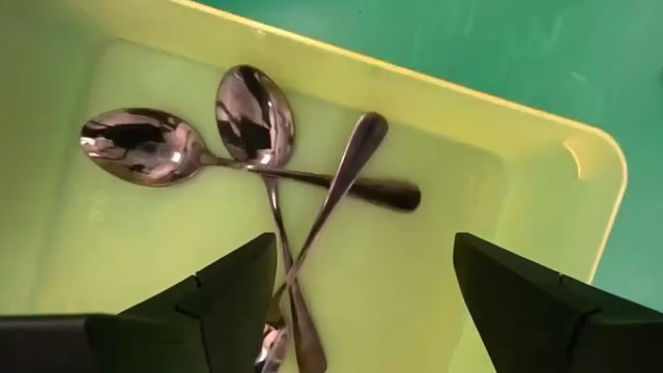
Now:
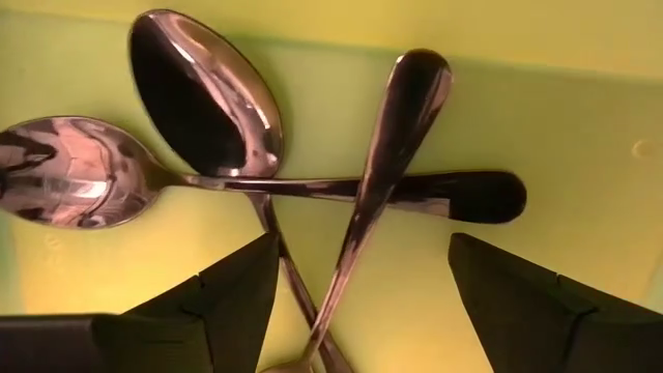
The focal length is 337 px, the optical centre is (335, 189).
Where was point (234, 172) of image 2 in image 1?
[258, 161]
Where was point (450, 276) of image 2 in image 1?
[375, 244]
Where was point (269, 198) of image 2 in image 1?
[276, 180]
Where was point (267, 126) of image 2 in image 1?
[289, 138]
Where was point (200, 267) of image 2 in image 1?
[215, 225]
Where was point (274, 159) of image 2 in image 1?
[287, 157]
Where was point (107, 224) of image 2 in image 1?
[166, 182]
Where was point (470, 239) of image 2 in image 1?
on the gripper
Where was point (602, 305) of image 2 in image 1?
on the gripper
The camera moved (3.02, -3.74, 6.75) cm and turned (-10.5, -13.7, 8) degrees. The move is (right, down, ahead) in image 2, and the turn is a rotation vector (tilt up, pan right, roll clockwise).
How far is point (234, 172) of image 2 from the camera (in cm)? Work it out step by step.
Same point in image 1: (258, 161)
Lens distortion: small
With the camera's turn undone = (258, 161) rotated by (10.5, 13.7, -8) degrees = (331, 104)
Parallax in x = 331 - 234 = 97 px
Pixels from centre = 331 - 335 = -4 px
Depth = (focal length · move right - pixels from centre · move ahead) / parallax = (337 · 3.02 - (-4) · 6.75) / 97 = (1017.74 - (-27)) / 97 = 1044.74 / 97 = 10.8 cm
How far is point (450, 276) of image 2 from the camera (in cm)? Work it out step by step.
Same point in image 1: (375, 244)
Lens distortion: small
With the camera's turn undone = (375, 244) rotated by (10.5, 13.7, -8) degrees = (463, 171)
Parallax in y = 171 - 276 = -105 px
Pixels from centre = 171 - 189 = -18 px
Depth = (focal length · move down - pixels from centre · move ahead) / parallax = (337 · (-3.74) - (-18) · 6.75) / (-105) = (-1260.38 - (-121.5)) / (-105) = -1138.88 / (-105) = 10.8 cm
